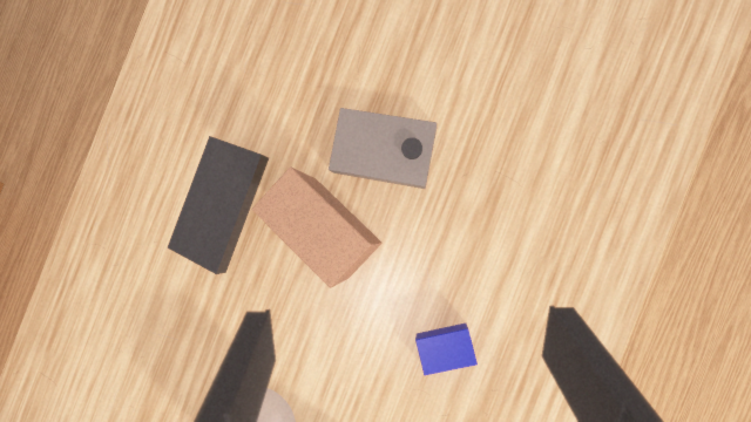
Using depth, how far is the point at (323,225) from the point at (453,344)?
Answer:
14 cm
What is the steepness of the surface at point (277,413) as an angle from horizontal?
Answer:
88°
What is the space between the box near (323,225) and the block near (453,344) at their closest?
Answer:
8 cm
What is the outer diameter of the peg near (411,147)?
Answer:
2 cm
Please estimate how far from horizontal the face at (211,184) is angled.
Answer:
16°
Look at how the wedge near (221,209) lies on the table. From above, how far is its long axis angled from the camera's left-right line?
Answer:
69°
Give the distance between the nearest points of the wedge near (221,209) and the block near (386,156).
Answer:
6 cm
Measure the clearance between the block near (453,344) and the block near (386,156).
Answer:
12 cm
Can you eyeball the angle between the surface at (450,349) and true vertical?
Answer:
90°
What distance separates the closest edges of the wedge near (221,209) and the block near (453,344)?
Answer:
18 cm
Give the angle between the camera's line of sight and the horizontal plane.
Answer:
82°
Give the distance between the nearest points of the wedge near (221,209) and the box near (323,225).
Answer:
3 cm
